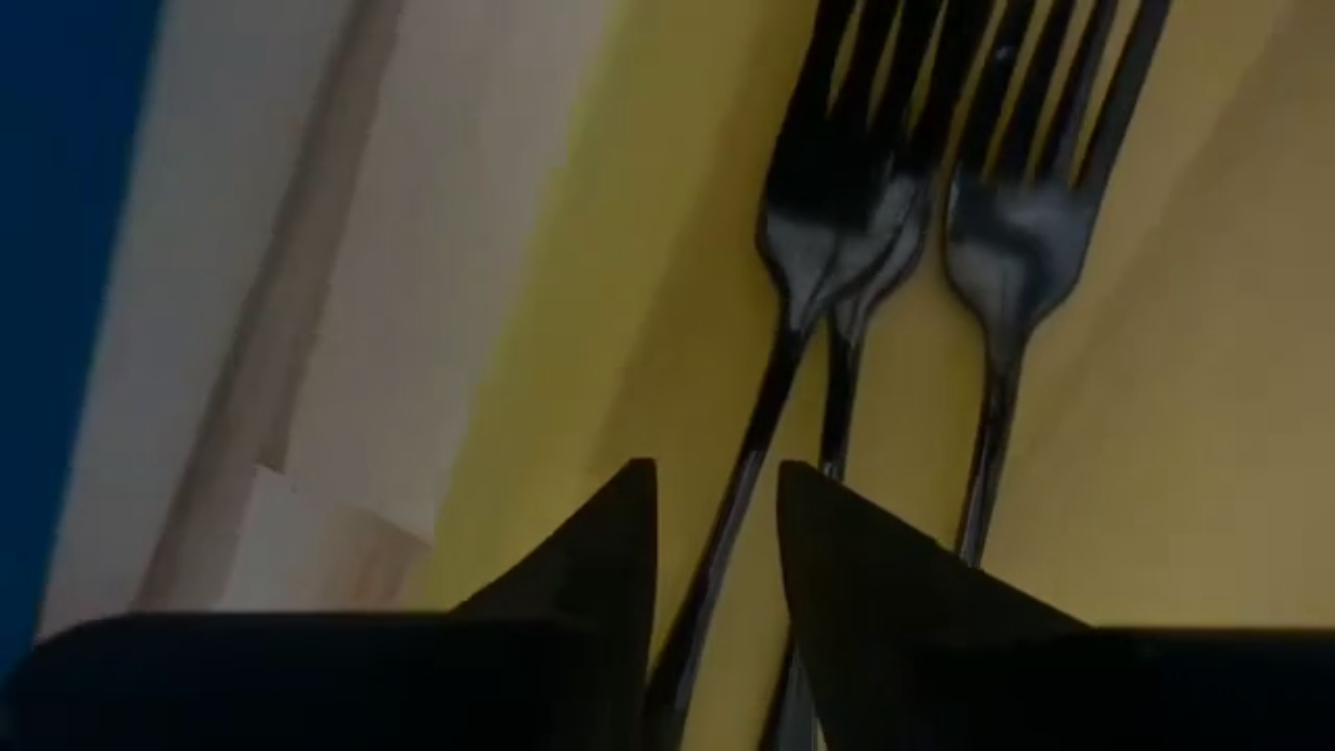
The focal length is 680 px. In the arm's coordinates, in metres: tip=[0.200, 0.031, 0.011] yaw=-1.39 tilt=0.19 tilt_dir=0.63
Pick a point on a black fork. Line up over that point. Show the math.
Black fork: pixel (718, 545)
Going straight down, the gripper lands at: (734, 455)
Gap right in the image ≈ -0.004 m
Gap up in the image ≈ -0.020 m
Image right, in the arm's axes = (cos(yaw), sin(yaw)) = (cos(-1.39), sin(-1.39)) = (0.180, -0.984)
Image up, in the arm's axes = (-sin(yaw), cos(yaw)) = (0.984, 0.180)
Move = gap right × image right + gap up × image up = -0.004 × (0.180, -0.984) + (-0.020) × (0.984, 0.180) = (-0.020, 0.000) m
Target = tip + move = (0.200, 0.031) + (-0.020, 0.000) = (0.180, 0.031) m
Length of the move = √((-0.020)² + 0.000²) = 0.02000 m
Lined up already (within 0.02 m)? 0.02000 ≥ 0.02, so no
